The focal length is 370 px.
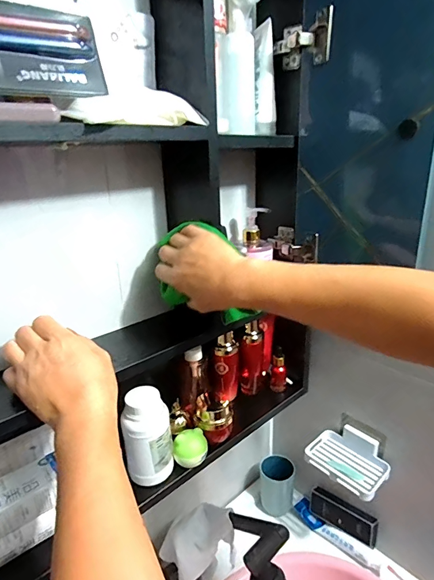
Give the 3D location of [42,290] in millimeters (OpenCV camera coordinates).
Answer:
(-210, 0, 447)

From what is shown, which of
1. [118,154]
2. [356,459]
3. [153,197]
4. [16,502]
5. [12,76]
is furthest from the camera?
[356,459]

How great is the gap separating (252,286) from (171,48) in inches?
12.02

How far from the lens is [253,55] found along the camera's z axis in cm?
52.2

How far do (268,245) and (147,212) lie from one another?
20.9 centimetres

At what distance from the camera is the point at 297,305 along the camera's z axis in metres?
0.365

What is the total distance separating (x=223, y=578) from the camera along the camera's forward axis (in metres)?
0.689

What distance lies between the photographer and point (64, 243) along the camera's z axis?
44.8 cm

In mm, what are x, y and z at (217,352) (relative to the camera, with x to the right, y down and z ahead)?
(0, 100, 595)

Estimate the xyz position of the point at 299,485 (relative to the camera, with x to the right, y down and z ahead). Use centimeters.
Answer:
(19.2, 45.7, 86.8)

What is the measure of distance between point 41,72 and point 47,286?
22.7cm

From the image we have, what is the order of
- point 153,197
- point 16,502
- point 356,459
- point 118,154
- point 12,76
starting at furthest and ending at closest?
point 356,459 > point 153,197 > point 118,154 > point 16,502 > point 12,76

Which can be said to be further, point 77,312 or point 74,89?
point 77,312

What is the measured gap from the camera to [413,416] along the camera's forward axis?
2.546ft

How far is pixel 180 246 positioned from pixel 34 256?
0.555ft

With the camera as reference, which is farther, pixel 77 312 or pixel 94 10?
pixel 77 312

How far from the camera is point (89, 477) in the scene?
294mm

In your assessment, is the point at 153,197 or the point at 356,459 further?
the point at 356,459

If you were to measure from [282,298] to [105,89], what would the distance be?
0.280 meters

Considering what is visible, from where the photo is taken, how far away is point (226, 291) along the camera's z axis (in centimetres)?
40.0

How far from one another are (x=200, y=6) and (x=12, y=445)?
53.4 cm

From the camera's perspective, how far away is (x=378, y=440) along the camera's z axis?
655mm

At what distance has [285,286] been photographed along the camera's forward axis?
370 mm
